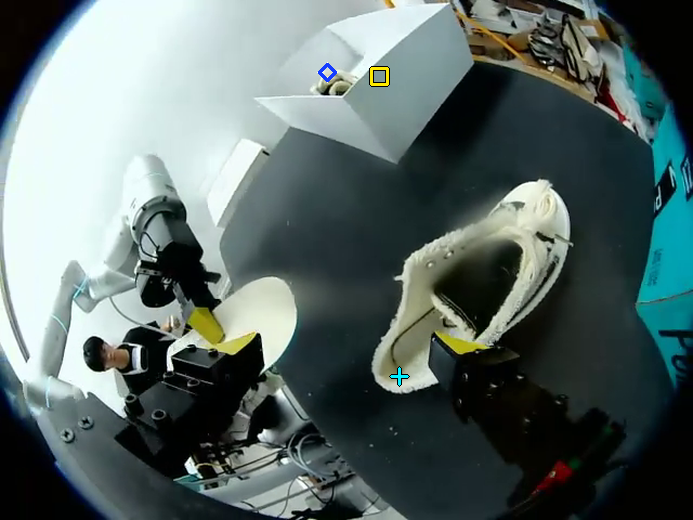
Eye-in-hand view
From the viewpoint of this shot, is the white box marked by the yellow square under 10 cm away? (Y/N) N
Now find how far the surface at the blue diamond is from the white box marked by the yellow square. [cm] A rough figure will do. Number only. 22
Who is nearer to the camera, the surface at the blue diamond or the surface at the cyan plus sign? surface at the cyan plus sign
